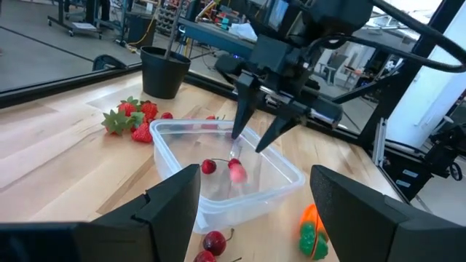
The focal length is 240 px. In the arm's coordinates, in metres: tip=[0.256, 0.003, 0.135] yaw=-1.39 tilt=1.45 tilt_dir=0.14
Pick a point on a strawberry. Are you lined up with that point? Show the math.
Strawberry: pixel (128, 105)
Spot straight below the gripper: below the image
Error right in the image ~ -0.163 m
Error up in the image ~ 0.297 m
Image right, in the arm's axes = (cos(yaw), sin(yaw)) = (cos(-1.39), sin(-1.39)) = (0.180, -0.984)
Image up, in the arm's axes = (-sin(yaw), cos(yaw)) = (0.984, 0.180)
Move = error right * image right + error up * image up = -0.163 * (0.180, -0.984) + 0.297 * (0.984, 0.180) = (0.263, 0.214) m
Goal = tip + move = (0.256, 0.003) + (0.263, 0.214) = (0.519, 0.217) m
Distance to move = sqrt(0.263**2 + 0.214**2) = 0.339 m
Lined up (within 0.02 m)? 0.339 >= 0.02, so no
